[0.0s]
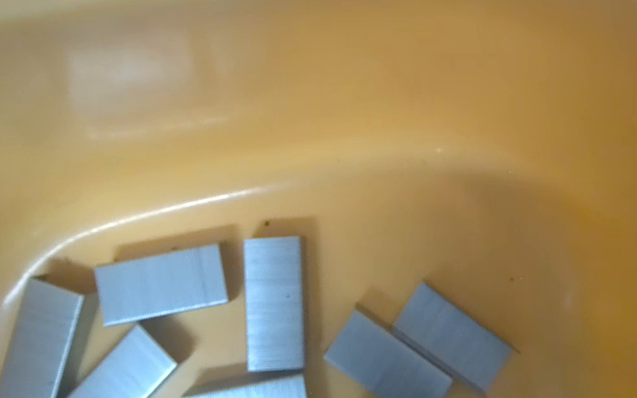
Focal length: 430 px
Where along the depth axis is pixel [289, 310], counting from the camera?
9.8 centimeters.
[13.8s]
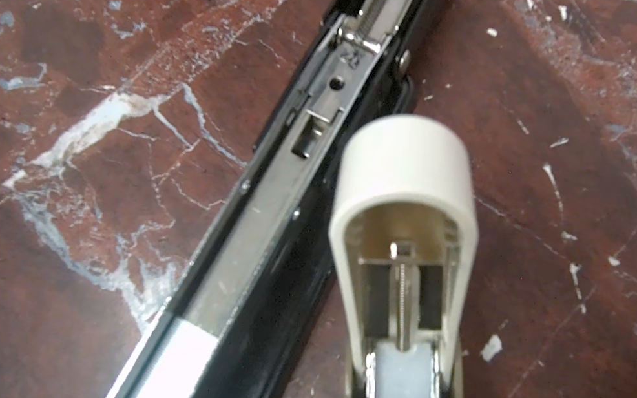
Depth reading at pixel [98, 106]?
16.2 centimeters.
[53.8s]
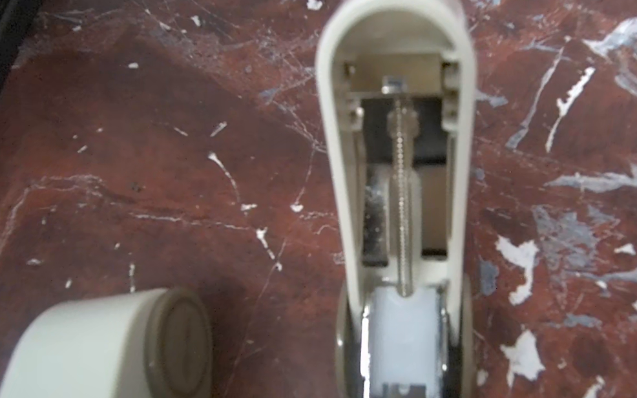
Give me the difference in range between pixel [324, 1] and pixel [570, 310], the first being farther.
6.0 centimeters.
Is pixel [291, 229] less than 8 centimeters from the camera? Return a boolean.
False
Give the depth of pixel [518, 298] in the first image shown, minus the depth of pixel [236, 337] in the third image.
-2.4 centimeters.
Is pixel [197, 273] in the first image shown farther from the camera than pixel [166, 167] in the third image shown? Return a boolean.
False
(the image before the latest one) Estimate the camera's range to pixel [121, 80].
16.4 centimeters.
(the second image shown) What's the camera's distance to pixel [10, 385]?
14.1 centimeters.
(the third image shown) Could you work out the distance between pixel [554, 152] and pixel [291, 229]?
7.8 centimeters.
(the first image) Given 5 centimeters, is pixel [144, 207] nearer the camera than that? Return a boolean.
False
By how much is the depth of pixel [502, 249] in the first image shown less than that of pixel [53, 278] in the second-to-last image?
5.3 centimeters.
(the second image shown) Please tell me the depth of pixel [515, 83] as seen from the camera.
13.6 centimeters.
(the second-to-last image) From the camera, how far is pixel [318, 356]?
12.6 centimeters.
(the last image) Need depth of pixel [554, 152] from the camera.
11.6 centimeters.
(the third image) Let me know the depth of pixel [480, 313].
10.5 centimeters.
